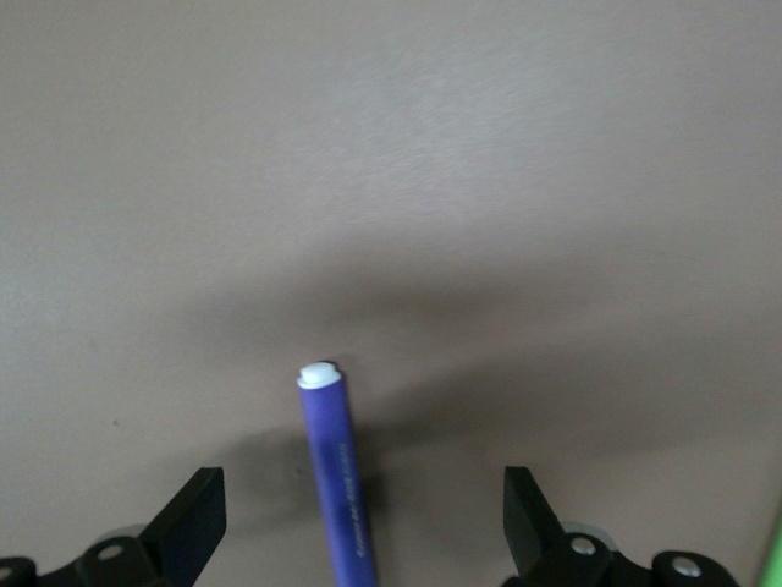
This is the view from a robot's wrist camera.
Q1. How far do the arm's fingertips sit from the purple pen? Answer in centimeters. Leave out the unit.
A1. 1.0

